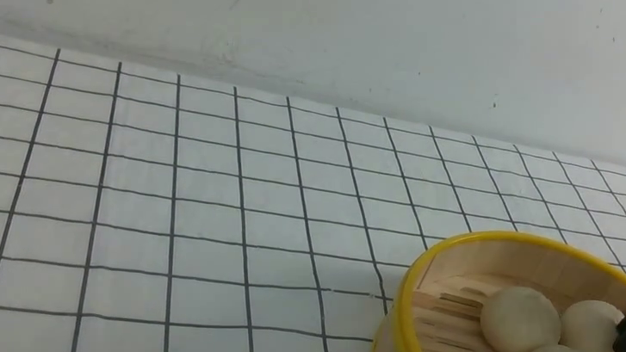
- Distance of point (324,237) from camera < 42 centimeters? Answer in JSON.
- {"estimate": false}
- Need depth of point (258,281) from the camera. Use centimetres. Answer in JSON.
- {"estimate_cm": 50.7}
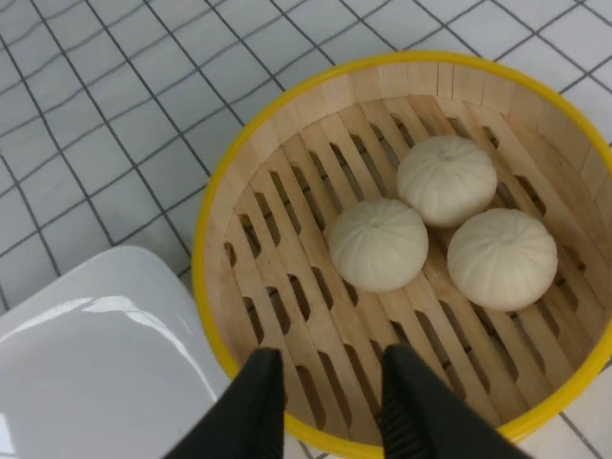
- Distance of point (579,129) from camera < 50 centimeters? Answer in JSON.
- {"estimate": true}
- Need depth of point (39,178) from the camera. Use centimetres. Answer in JSON.
- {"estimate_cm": 43.8}
